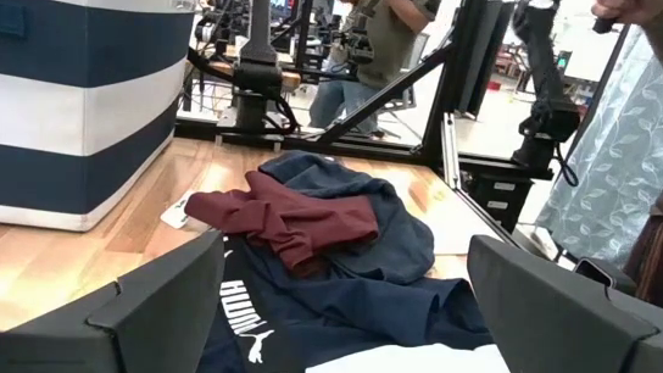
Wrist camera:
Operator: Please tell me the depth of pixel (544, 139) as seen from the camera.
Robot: Depth: 37 in.
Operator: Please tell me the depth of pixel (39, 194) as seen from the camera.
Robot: Depth: 15 in.
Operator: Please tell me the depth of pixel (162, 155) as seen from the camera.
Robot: Depth: 27 in.
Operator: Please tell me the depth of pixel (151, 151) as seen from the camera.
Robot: Depth: 23 in.
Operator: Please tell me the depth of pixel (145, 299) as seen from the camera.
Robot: Depth: 3 in.
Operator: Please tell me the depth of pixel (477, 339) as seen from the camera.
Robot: Depth: 14 in.
